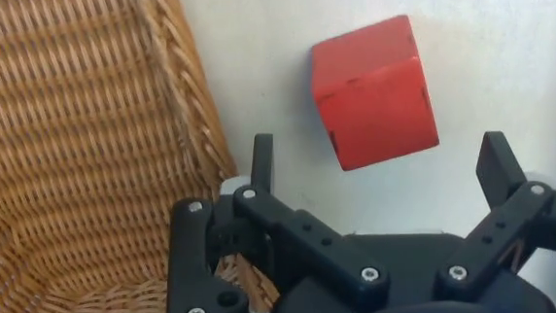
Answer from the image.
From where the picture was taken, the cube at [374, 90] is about 25.8 cm away.
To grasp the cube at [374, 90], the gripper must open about 4.8 cm.
